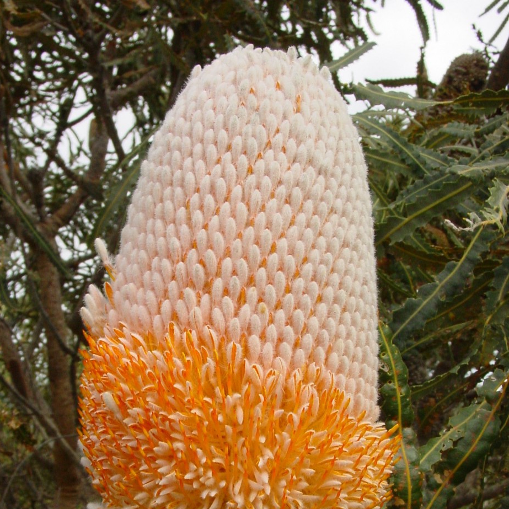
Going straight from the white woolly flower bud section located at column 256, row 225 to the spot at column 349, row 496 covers 3in.
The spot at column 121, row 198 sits 17in from the camera.
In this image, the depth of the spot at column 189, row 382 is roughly 9in.
